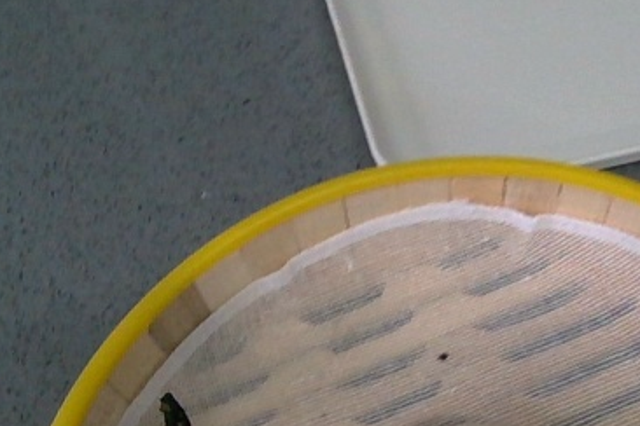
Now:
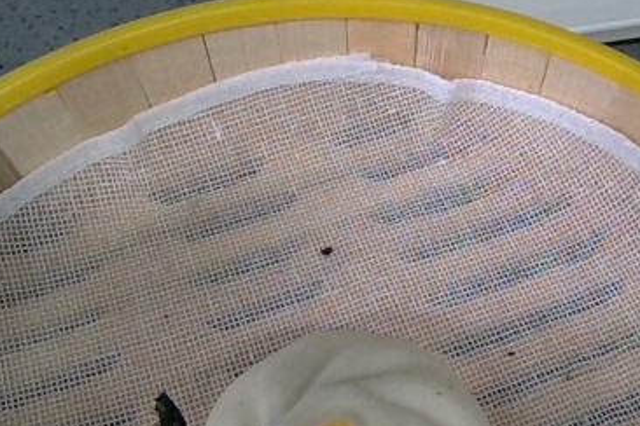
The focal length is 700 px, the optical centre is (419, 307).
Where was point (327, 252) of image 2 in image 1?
[444, 357]
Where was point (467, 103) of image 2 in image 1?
[546, 232]
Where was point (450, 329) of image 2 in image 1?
[546, 415]
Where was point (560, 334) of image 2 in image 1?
[635, 415]
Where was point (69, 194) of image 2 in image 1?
[241, 322]
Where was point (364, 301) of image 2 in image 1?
[476, 396]
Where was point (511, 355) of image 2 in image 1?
out of view
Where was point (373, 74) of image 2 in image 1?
[470, 214]
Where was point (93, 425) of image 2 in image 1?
out of view
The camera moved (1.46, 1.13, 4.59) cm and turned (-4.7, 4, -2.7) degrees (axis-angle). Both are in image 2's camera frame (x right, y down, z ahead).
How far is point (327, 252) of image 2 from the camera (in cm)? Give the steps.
In image 1: (444, 357)
Lens distortion: small
Corrected for the turn = (444, 357) rotated by (4.7, -4, 2.7) degrees = (394, 299)
Shift in x = 394 - 327 = 67 px
Pixels from centre = 394 - 419 = -25 px
Depth = (focal length · move right - pixels from centre · move ahead) / shift = (700 · 1.46 - (-25) · 4.59) / 67 = (1022 - (-114.75)) / 67 = 1136.75 / 67 = 17.0 cm
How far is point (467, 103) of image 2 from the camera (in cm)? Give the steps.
In image 1: (546, 232)
Lens distortion: small
Corrected for the turn = (546, 232) rotated by (4.7, -4, 2.7) degrees = (502, 179)
Shift in y = 179 - 103 = 76 px
Pixels from centre = 179 - 307 = -128 px
Depth = (focal length · move down - pixels from centre · move ahead) / shift = (700 · 1.13 - (-128) · 4.59) / 76 = (791 - (-587.52)) / 76 = 1378.52 / 76 = 18.1 cm
